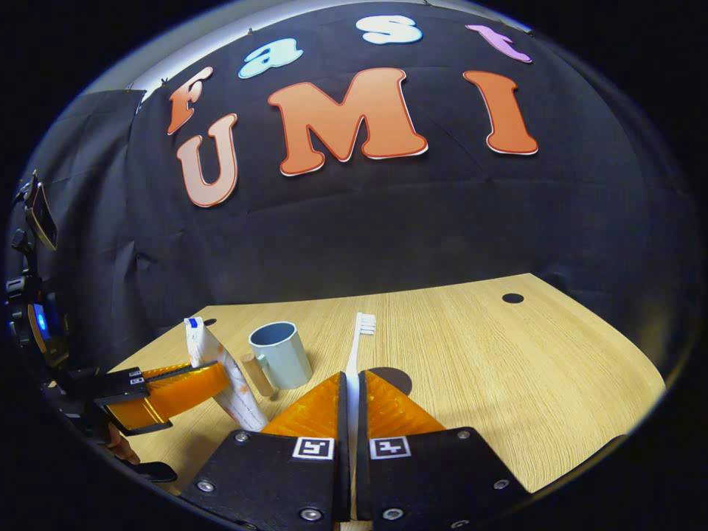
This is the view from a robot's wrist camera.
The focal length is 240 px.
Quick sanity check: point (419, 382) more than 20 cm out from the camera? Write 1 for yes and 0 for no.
1
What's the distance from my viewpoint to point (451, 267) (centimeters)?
About 54.0 cm
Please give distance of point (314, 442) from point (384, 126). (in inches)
About 22.9 in
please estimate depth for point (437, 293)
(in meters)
About 0.522 m
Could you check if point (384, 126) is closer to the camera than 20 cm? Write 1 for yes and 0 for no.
0
